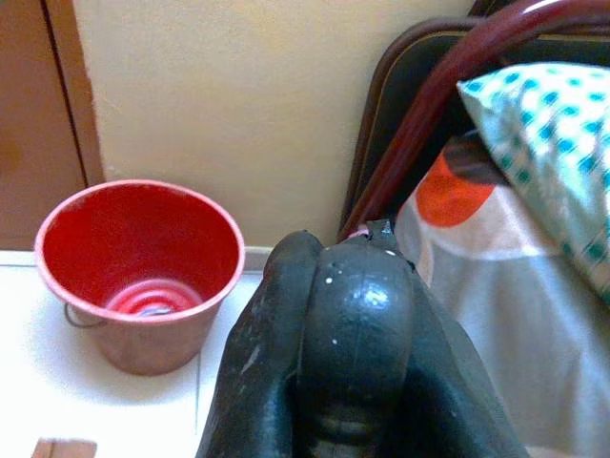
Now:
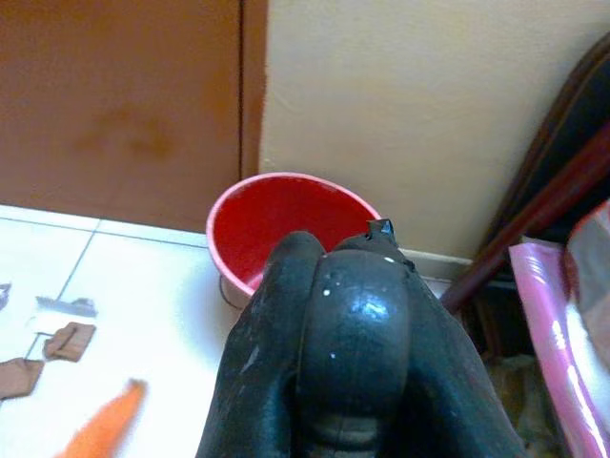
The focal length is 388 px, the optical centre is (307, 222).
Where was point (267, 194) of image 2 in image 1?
[111, 203]
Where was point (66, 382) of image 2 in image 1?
out of view
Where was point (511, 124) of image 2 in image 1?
[340, 122]
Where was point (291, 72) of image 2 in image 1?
[114, 75]
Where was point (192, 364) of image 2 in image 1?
[42, 395]
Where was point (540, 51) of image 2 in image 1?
[349, 54]
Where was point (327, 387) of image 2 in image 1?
on the gripper
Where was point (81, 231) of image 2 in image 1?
out of view
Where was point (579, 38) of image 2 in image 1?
[377, 44]
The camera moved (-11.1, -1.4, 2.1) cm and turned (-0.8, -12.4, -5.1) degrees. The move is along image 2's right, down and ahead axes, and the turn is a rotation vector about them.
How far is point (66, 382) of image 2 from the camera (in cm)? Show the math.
In image 1: out of view, so can't triangulate
Depth by eye ≈ 69.0 cm
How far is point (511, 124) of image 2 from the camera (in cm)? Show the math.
In image 1: (340, 122)
Lens distortion: small
Without the rotation = (340, 122) rotated by (0.8, 12.4, 5.1) degrees = (437, 119)
Shift in x = 437 - 511 = -74 px
Pixels from centre = 437 - 307 = 130 px
Depth = (focal length × move right - pixels from centre × move ahead) / shift = (388 × (-11.1) - 130 × 2.1) / (-74) = (-4306.8 - 273) / (-74) = -4579.8 / (-74) = 61.9 cm
